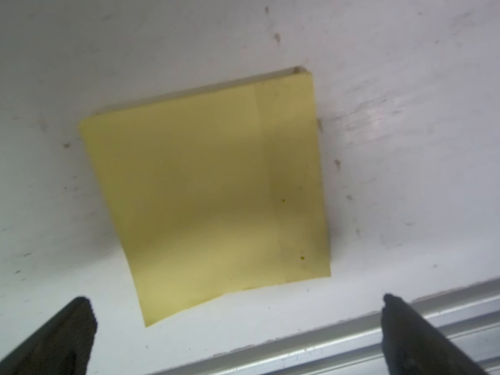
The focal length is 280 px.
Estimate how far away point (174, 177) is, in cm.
10.4
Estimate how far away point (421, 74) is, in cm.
9.2
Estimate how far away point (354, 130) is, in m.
0.10
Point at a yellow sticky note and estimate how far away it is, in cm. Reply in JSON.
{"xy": [207, 167], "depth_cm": 10.3}
